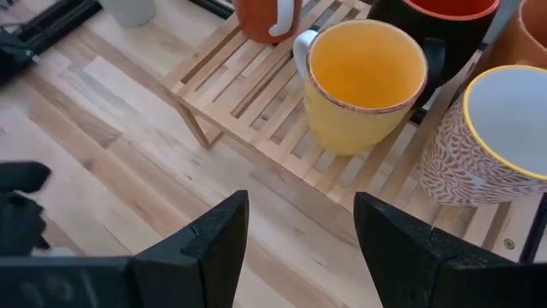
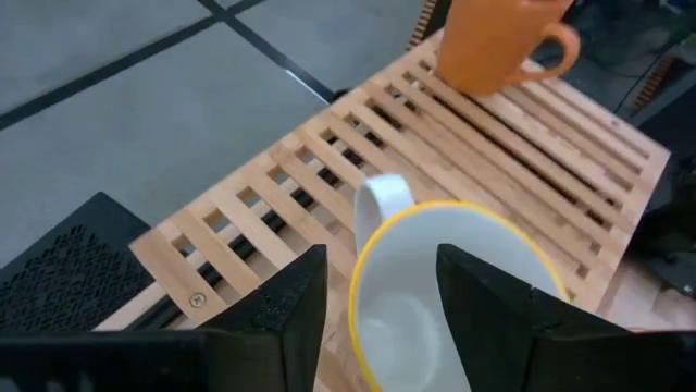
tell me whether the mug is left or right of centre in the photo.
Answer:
right
